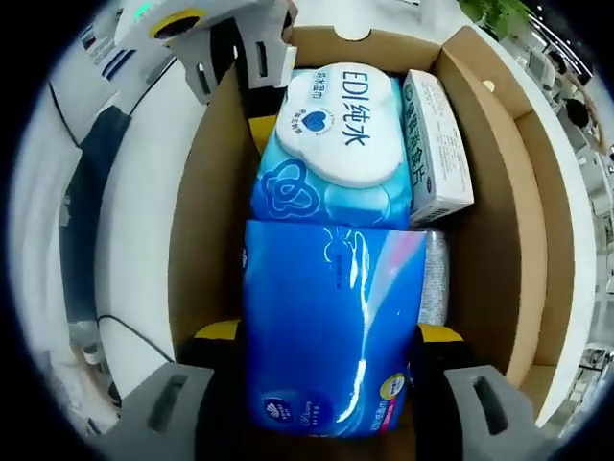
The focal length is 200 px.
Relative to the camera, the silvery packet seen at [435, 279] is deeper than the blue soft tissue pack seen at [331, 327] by 2.7cm.
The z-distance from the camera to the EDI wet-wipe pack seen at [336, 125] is 10.1cm.
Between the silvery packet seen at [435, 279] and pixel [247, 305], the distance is 11.3cm.
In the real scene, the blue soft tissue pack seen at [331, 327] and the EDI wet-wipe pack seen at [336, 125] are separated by 10.5cm, point to point.
